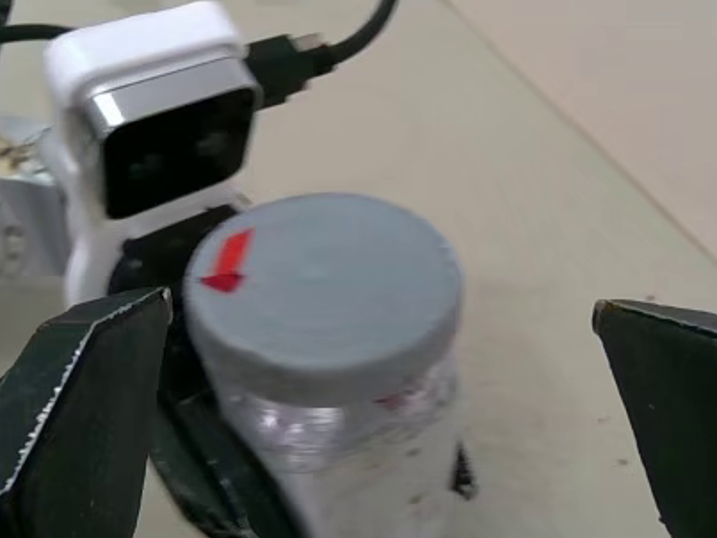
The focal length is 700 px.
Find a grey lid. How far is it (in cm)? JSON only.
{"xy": [344, 309], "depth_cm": 11.5}
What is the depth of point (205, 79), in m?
0.161
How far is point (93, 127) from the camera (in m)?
0.151
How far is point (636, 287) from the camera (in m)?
0.365
